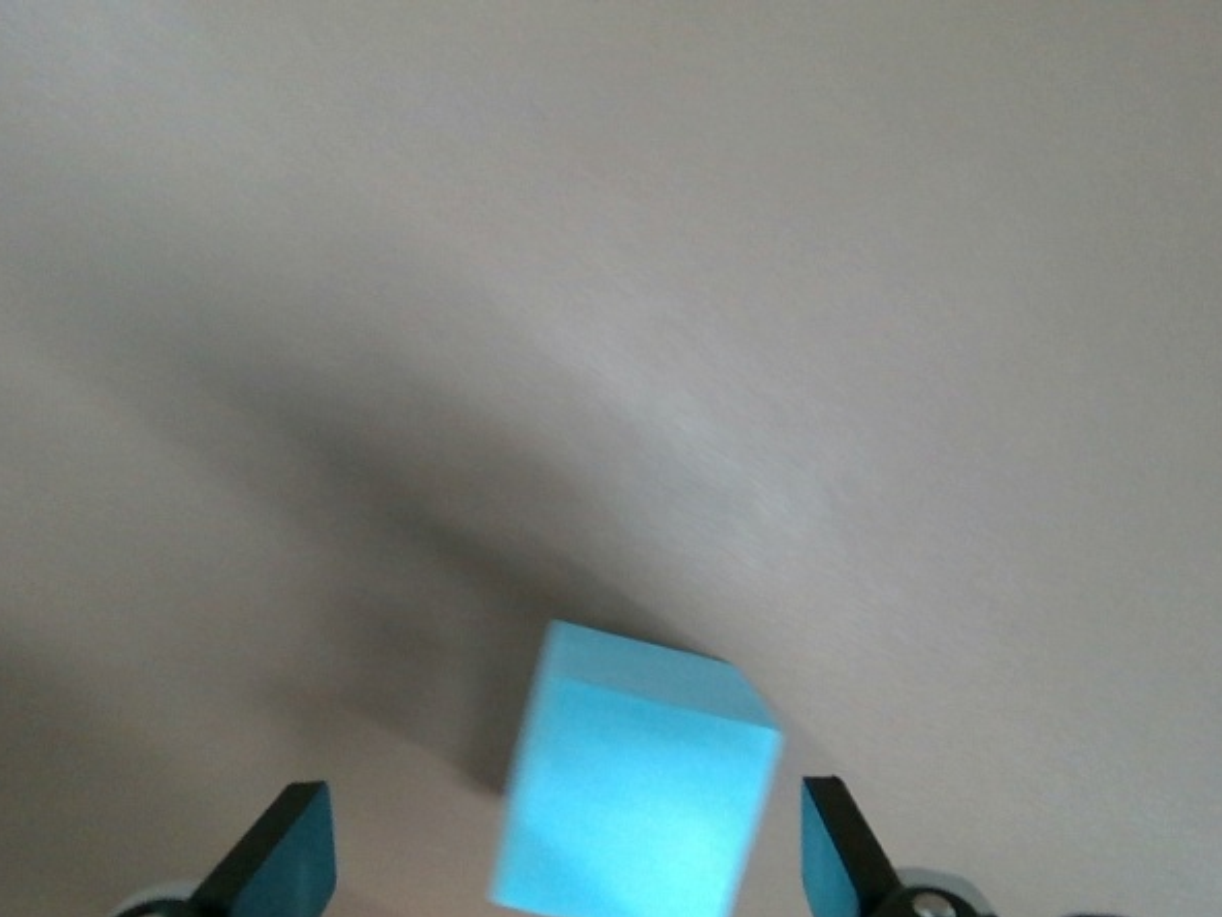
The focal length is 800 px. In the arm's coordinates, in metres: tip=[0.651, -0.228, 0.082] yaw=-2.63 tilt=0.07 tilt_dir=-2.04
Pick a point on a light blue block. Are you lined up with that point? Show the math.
Light blue block: pixel (647, 748)
Going straight down, the gripper lands at: (569, 750)
Error right in the picture ~ 0.017 m
Error up in the picture ~ 0.000 m
Picture right, in the arm's axes = (cos(yaw), sin(yaw)) = (cos(-2.63), sin(-2.63)) = (-0.872, -0.490)
Picture up, in the arm's axes = (-sin(yaw), cos(yaw)) = (0.490, -0.872)
Move = error right * picture right + error up * picture up = 0.017 * (-0.872, -0.490) + 0.000 * (0.490, -0.872) = (-0.015, -0.008) m
Goal = tip + move = (0.651, -0.228) + (-0.015, -0.008) = (0.636, -0.236) m
Distance to move = sqrt((-0.015)**2 + (-0.008)**2) = 0.017 m
Lined up (within 0.02 m)? 0.017 < 0.02, so yes
